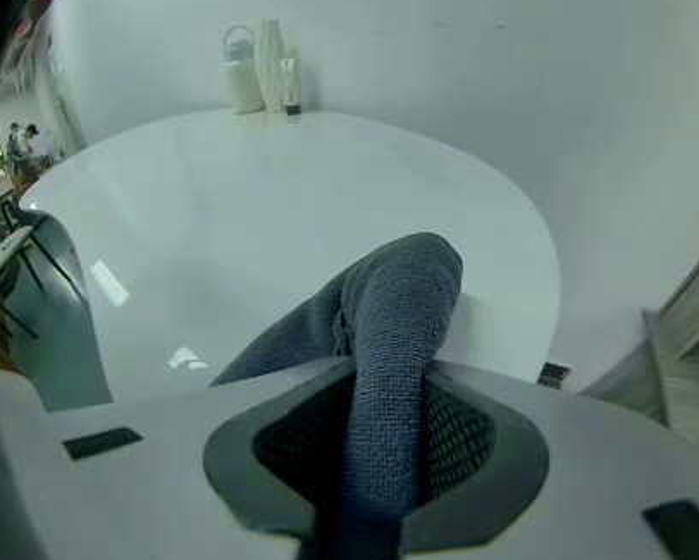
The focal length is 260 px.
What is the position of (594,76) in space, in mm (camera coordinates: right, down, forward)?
(387, -310, 225)

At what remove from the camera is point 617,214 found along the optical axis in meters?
0.35

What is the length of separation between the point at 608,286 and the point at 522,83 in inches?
20.04

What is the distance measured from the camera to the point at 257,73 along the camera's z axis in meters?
0.47

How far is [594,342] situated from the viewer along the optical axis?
573mm

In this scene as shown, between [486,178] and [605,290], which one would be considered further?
[605,290]

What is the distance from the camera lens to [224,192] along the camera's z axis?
280 mm

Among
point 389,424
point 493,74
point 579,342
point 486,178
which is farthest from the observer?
point 579,342

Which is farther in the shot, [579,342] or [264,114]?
[579,342]

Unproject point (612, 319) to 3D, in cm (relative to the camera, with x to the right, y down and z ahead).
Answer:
(67.8, 13.8, 49.6)

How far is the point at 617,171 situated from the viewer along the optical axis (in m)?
0.30

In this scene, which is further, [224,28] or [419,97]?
[224,28]

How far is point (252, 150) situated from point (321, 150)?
112 millimetres

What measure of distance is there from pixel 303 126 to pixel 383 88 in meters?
0.18

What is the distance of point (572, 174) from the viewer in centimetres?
35.3

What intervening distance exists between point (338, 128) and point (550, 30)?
1.309ft

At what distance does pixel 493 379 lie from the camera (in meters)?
0.09

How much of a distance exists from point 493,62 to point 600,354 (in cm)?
85.6

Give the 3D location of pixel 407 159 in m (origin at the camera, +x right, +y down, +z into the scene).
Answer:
(0.072, -0.153, 0.302)

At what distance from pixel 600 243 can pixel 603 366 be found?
51.1 cm

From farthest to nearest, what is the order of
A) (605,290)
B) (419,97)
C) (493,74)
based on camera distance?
1. (605,290)
2. (419,97)
3. (493,74)

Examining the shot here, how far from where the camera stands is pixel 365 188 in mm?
262

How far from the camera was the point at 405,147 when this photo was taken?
0.33 metres
